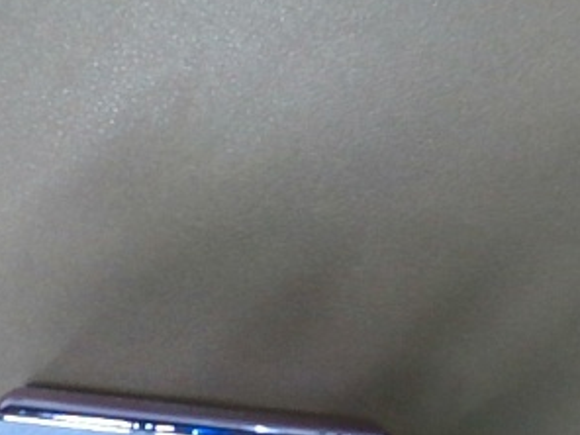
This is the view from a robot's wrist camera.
point (332, 269) camera distance:
0.146 meters
point (91, 40) camera distance:
0.141 meters
point (398, 349) camera distance:
0.148 meters
point (263, 51) camera distance:
0.142 meters
